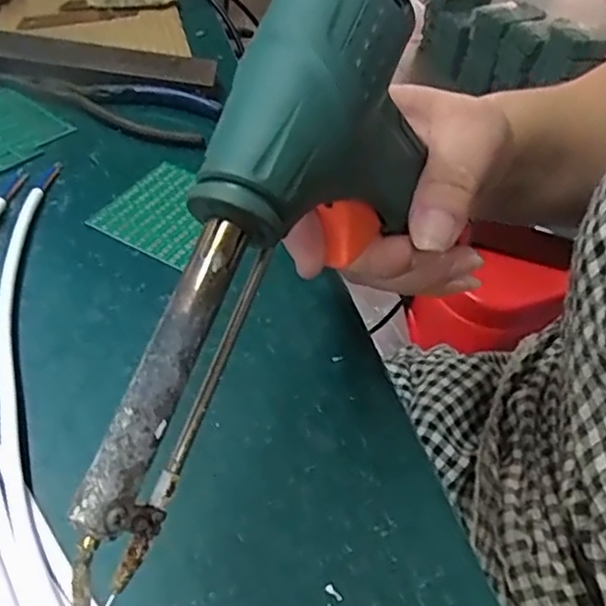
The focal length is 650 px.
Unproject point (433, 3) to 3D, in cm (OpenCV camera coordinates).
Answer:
(44.4, -102.7, 220.3)

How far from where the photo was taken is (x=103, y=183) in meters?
0.352

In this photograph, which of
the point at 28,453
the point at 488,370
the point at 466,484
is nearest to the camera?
the point at 28,453

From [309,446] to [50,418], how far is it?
102mm

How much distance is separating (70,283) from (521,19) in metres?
2.039

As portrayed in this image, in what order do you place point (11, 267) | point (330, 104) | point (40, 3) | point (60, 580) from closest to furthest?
point (330, 104) < point (60, 580) < point (11, 267) < point (40, 3)

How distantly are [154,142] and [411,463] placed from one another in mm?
239

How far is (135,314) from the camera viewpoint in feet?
0.964

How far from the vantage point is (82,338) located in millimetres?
278

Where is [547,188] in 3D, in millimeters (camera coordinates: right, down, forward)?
(124, -59, 334)

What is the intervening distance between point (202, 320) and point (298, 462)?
4.20 inches

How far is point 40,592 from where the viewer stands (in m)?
0.208

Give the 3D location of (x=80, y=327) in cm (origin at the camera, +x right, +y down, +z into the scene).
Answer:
(-9.8, 1.1, 28.1)

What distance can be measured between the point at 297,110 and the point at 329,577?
154 millimetres

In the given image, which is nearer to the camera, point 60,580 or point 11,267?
point 60,580

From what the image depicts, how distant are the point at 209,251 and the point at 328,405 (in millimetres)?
122

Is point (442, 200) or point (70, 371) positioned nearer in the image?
point (442, 200)

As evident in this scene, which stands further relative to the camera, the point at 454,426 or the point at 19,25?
the point at 19,25

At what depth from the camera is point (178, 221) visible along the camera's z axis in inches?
13.23

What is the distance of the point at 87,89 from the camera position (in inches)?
15.66

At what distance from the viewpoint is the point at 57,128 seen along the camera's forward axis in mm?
379

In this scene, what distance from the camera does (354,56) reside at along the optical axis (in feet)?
0.587

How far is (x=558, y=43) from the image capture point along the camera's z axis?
6.027 feet
